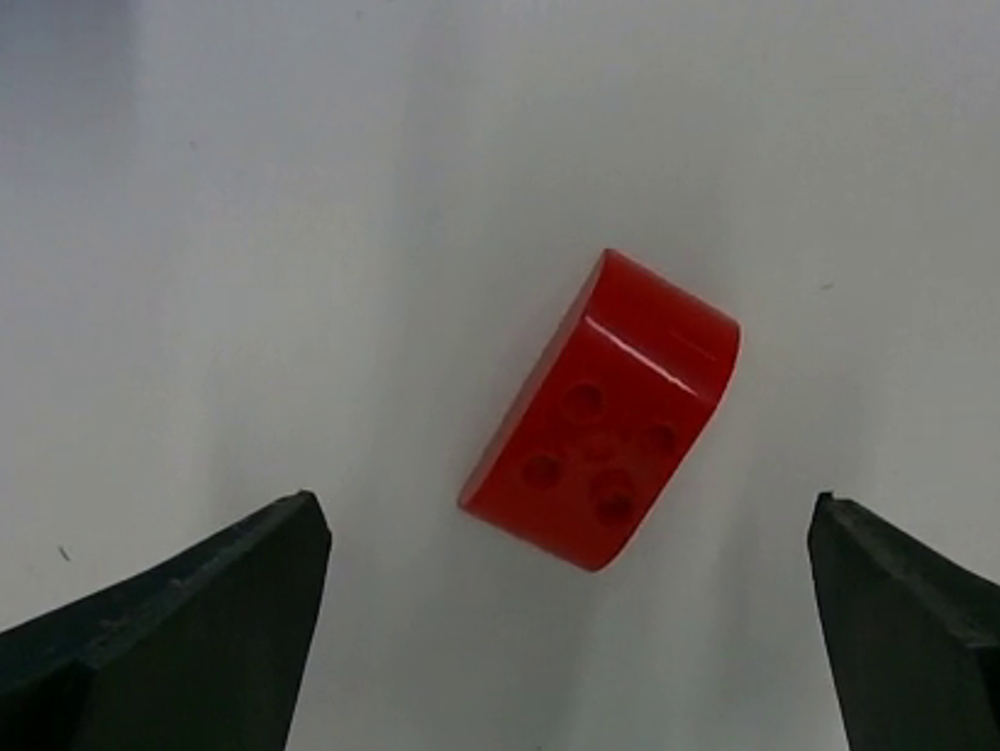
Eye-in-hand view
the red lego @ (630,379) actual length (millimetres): 58
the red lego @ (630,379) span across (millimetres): 32
